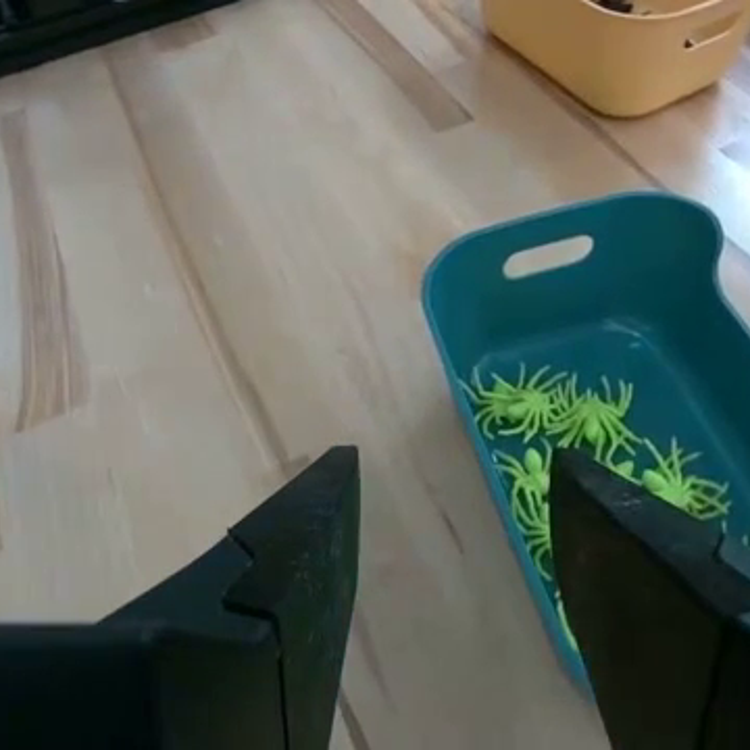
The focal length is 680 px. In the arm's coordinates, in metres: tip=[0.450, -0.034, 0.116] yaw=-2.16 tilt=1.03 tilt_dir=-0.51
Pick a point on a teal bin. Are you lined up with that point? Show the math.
Teal bin: at (690, 259)
Spot straight below the gripper: (487, 674)
Error right in the picture ≈ 0.080 m
Error up in the picture ≈ 0.122 m
Picture right, in the arm's axes = (cos(yaw), sin(yaw)) = (cos(-2.16), sin(-2.16)) = (-0.556, -0.831)
Picture up, in the arm's axes = (-sin(yaw), cos(yaw)) = (0.831, -0.556)
Move = error right × picture right + error up × picture up = 0.080 × (-0.556, -0.831) + 0.122 × (0.831, -0.556) = (0.057, -0.134) m
Goal = tip + move = (0.450, -0.034) + (0.057, -0.134) = (0.507, -0.168) m
Length of the move = √(0.057² + (-0.134)²) = 0.146 m
Lined up (within 0.02 m)? 0.146 ≥ 0.02, so no
